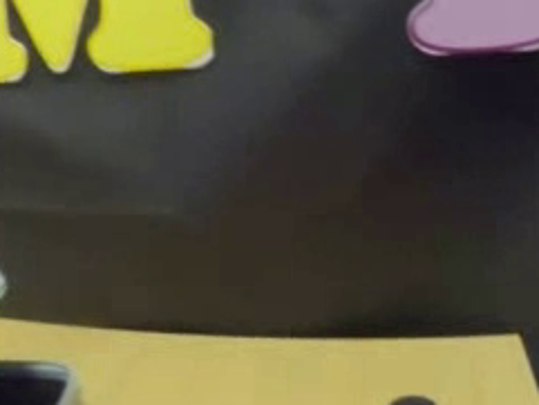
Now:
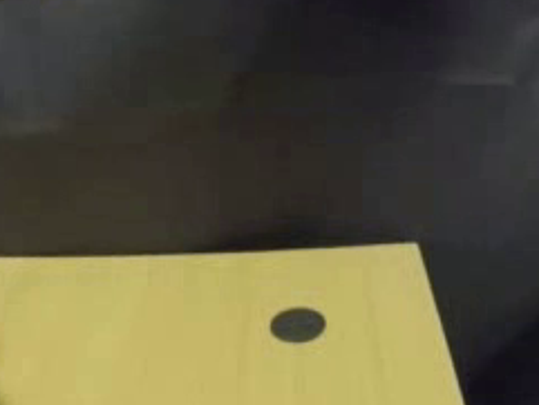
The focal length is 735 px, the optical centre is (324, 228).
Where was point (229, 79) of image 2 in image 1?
[356, 176]
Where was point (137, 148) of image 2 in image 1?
[263, 238]
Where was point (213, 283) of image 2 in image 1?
[331, 367]
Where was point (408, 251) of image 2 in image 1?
[511, 342]
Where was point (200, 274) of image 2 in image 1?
[319, 358]
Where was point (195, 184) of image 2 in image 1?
[316, 274]
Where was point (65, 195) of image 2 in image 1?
[188, 278]
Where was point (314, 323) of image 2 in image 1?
out of view
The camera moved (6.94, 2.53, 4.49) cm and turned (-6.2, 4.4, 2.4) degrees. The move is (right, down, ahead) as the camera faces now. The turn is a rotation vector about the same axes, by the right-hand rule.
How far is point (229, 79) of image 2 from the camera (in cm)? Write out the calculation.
Match in image 1: (356, 176)
Lens distortion: too large to triangulate
Estimated depth ≈ 74.7 cm
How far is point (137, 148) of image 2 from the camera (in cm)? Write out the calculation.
Match in image 1: (263, 238)
Lens distortion: too large to triangulate
Estimated depth ≈ 78.0 cm
